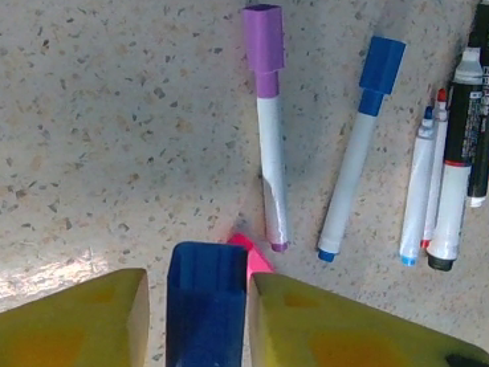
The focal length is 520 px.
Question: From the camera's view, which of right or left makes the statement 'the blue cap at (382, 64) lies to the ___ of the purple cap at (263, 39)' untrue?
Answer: Left

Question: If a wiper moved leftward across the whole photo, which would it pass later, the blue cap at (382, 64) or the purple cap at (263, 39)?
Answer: The purple cap

